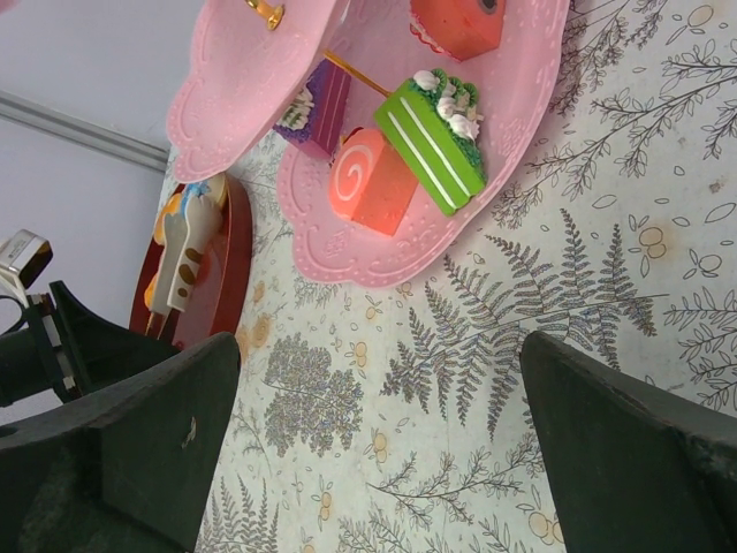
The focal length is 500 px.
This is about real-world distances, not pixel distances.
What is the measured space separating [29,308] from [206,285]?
163 millimetres

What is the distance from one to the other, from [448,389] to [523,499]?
6.4cm

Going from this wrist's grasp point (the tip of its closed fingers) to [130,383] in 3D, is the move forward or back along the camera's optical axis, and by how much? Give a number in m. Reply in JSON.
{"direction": "back", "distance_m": 0.046}

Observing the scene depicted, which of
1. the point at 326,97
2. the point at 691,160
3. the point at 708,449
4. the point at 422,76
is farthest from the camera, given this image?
the point at 326,97

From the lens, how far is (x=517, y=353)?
8.98 inches

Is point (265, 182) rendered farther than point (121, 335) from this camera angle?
Yes

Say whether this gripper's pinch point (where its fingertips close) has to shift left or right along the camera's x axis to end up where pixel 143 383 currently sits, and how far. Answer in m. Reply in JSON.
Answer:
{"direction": "left", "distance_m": 0.049}

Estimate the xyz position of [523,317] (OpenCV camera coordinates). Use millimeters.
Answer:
(72, 19, 230)

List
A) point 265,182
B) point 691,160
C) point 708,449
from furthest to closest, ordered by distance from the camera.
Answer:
point 265,182 > point 691,160 > point 708,449

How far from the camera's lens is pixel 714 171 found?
0.181 m

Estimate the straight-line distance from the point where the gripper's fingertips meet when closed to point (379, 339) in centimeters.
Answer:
15.8

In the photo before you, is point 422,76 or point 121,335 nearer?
point 422,76

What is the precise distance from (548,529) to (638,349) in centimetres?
8.1

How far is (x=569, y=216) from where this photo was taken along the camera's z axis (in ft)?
0.735

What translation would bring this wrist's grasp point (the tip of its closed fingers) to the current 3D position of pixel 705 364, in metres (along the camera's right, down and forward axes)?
(0.114, 0.011, 0.019)

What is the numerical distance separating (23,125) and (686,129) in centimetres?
86.2

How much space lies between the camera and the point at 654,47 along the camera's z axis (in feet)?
0.692

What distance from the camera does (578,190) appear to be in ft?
0.733

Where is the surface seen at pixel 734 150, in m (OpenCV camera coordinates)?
(0.134, -0.046, 0.177)

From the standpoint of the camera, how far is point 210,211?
20.76 inches

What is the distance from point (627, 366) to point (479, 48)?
195 mm

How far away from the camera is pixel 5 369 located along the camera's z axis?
1.320ft

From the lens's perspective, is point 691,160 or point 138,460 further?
point 691,160

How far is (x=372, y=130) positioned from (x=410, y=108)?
0.041 metres

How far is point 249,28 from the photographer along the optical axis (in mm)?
299

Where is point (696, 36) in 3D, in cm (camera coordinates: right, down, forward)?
(13.3, -9.8, 19.8)

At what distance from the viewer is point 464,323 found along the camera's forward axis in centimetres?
25.7
